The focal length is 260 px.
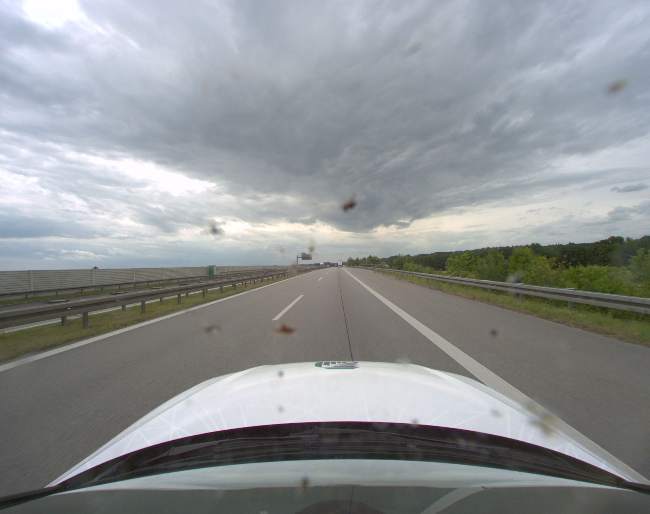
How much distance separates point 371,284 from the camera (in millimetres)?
18950

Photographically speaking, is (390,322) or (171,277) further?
(171,277)

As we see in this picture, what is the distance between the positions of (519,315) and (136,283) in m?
34.5

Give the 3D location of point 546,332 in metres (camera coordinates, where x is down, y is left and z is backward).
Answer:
(1.56, -4.65, -5.35)

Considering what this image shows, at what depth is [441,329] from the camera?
5.86 metres

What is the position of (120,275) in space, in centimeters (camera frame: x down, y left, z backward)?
(196, 2208, -2913)

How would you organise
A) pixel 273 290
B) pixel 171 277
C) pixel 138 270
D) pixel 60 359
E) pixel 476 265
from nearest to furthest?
pixel 60 359 < pixel 273 290 < pixel 476 265 < pixel 138 270 < pixel 171 277

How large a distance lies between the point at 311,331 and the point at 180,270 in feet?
132

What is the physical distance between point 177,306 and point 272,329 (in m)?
6.38

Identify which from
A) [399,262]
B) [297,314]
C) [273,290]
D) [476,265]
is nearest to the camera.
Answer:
[297,314]

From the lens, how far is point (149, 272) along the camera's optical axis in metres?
33.6

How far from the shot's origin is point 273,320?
285 inches

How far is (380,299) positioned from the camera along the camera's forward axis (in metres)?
11.0

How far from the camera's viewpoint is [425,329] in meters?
5.92

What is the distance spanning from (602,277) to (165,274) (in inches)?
1666

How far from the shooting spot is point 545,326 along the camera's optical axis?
5817 mm

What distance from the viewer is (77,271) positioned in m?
24.5

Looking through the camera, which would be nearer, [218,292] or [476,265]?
[218,292]

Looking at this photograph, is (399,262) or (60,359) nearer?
(60,359)

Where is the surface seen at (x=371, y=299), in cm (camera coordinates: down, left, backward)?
(176, -196, -1090)

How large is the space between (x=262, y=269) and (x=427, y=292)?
71579mm

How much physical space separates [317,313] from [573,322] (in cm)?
643

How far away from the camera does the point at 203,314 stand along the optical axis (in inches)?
342
